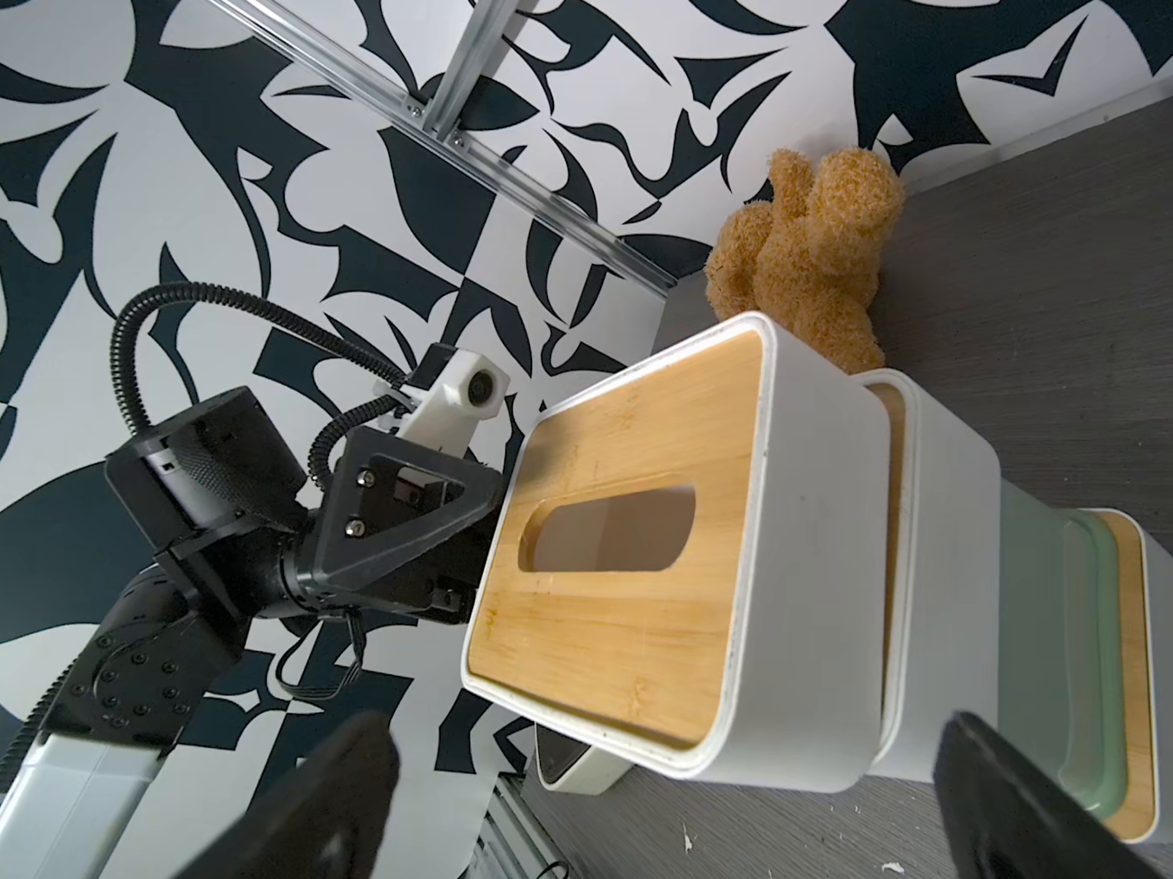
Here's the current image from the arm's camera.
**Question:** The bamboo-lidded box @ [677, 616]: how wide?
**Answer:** The width of the bamboo-lidded box @ [677, 616] is 12.0 cm.

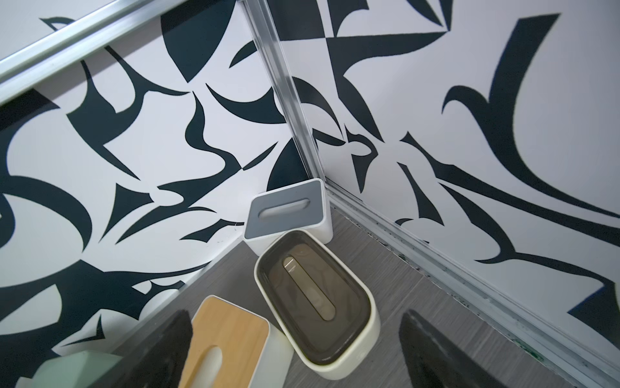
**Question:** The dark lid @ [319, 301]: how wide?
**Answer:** The width of the dark lid @ [319, 301] is 10.6 cm.

